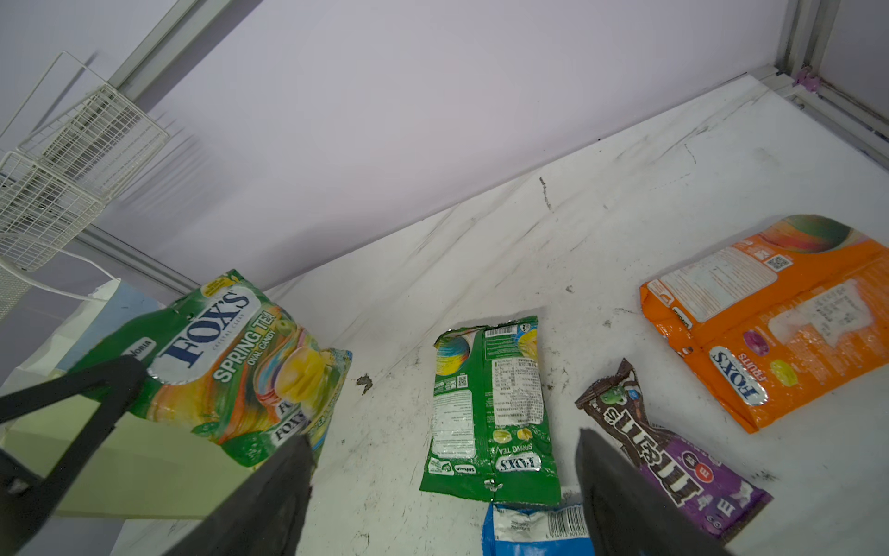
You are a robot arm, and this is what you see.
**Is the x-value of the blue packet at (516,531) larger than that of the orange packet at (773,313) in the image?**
no

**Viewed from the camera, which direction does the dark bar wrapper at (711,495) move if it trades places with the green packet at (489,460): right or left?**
left

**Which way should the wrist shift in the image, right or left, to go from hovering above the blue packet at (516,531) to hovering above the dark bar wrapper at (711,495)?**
right

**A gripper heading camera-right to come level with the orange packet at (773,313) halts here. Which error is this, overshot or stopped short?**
stopped short

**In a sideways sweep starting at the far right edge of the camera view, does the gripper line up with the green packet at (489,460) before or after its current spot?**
before

